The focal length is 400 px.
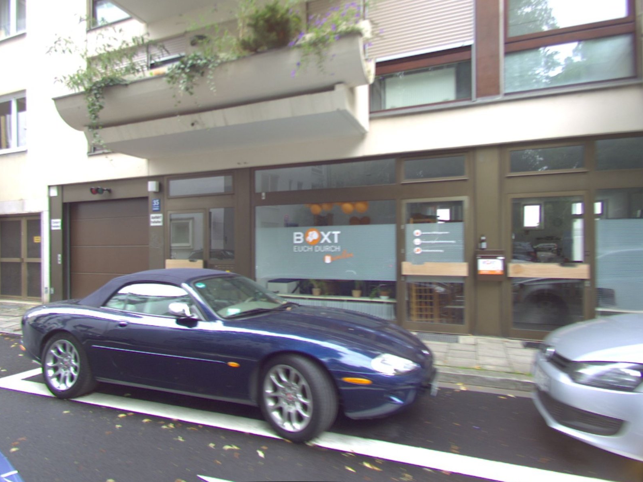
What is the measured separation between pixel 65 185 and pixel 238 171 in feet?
15.3

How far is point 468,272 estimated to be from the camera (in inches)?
242

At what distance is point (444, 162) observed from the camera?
7335mm

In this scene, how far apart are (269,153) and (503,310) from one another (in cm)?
455

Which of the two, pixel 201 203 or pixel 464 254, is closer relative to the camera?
pixel 464 254

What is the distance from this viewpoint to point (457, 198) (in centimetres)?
625

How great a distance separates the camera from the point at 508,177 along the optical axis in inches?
236

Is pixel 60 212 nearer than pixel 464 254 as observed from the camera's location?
No

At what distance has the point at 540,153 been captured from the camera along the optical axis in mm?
6791

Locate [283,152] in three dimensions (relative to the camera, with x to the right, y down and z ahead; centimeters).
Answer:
(-70, -154, 715)

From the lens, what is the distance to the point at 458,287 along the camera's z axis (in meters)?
7.16

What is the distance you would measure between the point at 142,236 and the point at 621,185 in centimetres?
847

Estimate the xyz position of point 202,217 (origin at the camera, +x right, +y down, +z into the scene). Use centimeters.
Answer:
(-283, -56, 935)

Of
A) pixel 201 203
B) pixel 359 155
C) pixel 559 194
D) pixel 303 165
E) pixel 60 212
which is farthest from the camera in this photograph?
pixel 60 212

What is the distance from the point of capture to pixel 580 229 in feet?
48.3

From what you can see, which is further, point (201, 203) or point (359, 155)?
point (201, 203)

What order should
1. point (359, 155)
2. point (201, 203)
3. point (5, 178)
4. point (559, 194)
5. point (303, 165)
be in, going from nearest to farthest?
point (559, 194) → point (359, 155) → point (303, 165) → point (201, 203) → point (5, 178)

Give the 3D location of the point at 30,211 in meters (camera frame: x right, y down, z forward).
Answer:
(-7.22, -0.73, 9.49)

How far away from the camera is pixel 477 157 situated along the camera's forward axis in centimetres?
616

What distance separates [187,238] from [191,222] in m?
0.41

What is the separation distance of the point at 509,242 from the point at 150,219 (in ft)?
21.9

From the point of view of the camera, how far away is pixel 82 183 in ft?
28.8

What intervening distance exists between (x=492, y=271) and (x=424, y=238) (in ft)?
3.54
